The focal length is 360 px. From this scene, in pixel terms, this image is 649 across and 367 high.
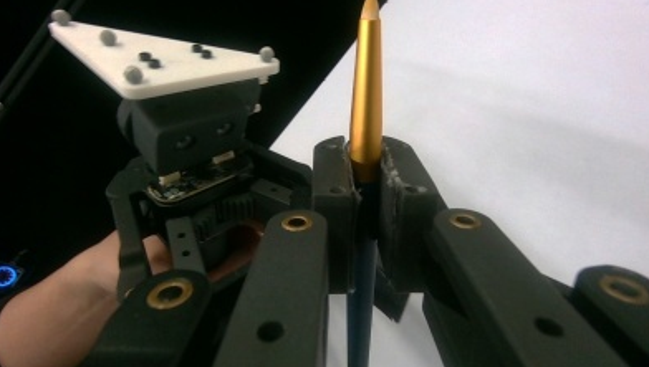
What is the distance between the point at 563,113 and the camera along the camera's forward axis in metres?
0.195

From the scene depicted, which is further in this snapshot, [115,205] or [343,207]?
[115,205]

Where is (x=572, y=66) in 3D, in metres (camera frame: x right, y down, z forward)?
(0.147, -0.069, 0.207)

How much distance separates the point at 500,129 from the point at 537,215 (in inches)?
2.64

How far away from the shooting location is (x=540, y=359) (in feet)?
0.140

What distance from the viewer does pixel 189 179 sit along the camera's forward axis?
17.4 centimetres

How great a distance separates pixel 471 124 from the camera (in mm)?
242

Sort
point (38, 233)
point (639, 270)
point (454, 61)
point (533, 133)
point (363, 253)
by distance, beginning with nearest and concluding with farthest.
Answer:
point (363, 253) < point (639, 270) < point (533, 133) < point (454, 61) < point (38, 233)

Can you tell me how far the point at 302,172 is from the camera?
7.23 inches

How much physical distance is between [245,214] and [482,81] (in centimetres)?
19.1

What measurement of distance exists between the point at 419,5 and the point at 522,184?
265 millimetres

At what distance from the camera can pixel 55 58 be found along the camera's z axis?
0.827 m

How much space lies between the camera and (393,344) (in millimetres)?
201

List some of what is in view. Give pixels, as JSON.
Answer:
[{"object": "pen", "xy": [365, 104]}]

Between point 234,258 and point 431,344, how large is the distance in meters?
0.117

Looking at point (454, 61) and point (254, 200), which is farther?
point (454, 61)

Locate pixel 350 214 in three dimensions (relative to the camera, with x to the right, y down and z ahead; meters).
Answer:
(0.006, 0.007, 0.081)

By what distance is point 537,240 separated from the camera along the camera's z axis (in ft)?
0.564
